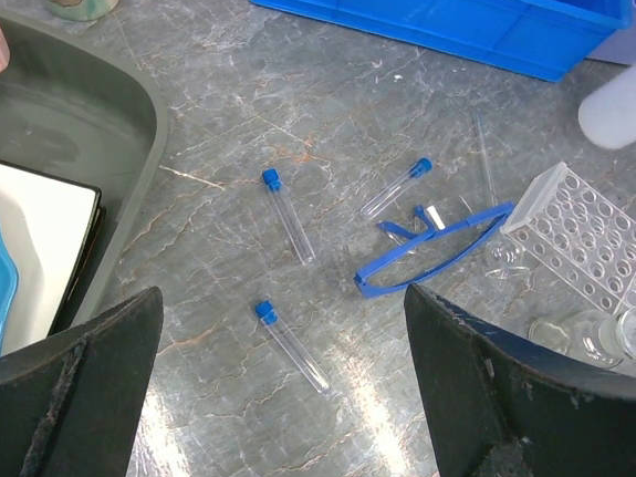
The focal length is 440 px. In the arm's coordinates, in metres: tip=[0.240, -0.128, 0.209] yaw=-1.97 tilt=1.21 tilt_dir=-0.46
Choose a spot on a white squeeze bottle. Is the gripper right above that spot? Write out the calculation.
White squeeze bottle: pixel (607, 111)
Going straight down, the gripper lands at: (251, 348)
Gap right in the image: about 0.321 m
Gap up in the image: about 0.208 m
Image right, in the arm's axes = (cos(yaw), sin(yaw)) = (cos(-1.97), sin(-1.97)) = (-0.389, -0.921)
Image up, in the arm's axes = (-sin(yaw), cos(yaw)) = (0.921, -0.389)
Move = gap right * image right + gap up * image up = 0.321 * (-0.389, -0.921) + 0.208 * (0.921, -0.389) = (0.067, -0.377) m
Goal = tip + move = (0.240, -0.128) + (0.067, -0.377) = (0.307, -0.505) m
Distance to move = sqrt(0.067^2 + (-0.377)^2) = 0.383 m
Lined up (within 0.02 m)? 0.383 >= 0.02, so no
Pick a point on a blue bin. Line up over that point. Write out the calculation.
Blue bin: pixel (533, 26)
Going straight down, the gripper lands at: (251, 348)
Gap right in the image: about 0.250 m
Gap up in the image: about 0.284 m
Image right, in the arm's axes = (cos(yaw), sin(yaw)) = (cos(-1.97), sin(-1.97)) = (-0.389, -0.921)
Image up, in the arm's axes = (-sin(yaw), cos(yaw)) = (0.921, -0.389)
Move = gap right * image right + gap up * image up = 0.250 * (-0.389, -0.921) + 0.284 * (0.921, -0.389) = (0.164, -0.341) m
Goal = tip + move = (0.240, -0.128) + (0.164, -0.341) = (0.404, -0.469) m
Distance to move = sqrt(0.164^2 + (-0.341)^2) = 0.378 m
Lined up before the move (within 0.02 m)? 0.378 >= 0.02, so no
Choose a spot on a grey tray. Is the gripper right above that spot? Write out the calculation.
Grey tray: pixel (72, 113)
Going straight down, the gripper lands at: (251, 348)
Gap right in the image: about -0.157 m
Gap up in the image: about 0.191 m
Image right, in the arm's axes = (cos(yaw), sin(yaw)) = (cos(-1.97), sin(-1.97)) = (-0.389, -0.921)
Image up, in the arm's axes = (-sin(yaw), cos(yaw)) = (0.921, -0.389)
Move = gap right * image right + gap up * image up = -0.157 * (-0.389, -0.921) + 0.191 * (0.921, -0.389) = (0.237, 0.070) m
Goal = tip + move = (0.240, -0.128) + (0.237, 0.070) = (0.477, -0.058) m
Distance to move = sqrt(0.237^2 + 0.070^2) = 0.247 m
Lined up (within 0.02 m)? 0.247 >= 0.02, so no
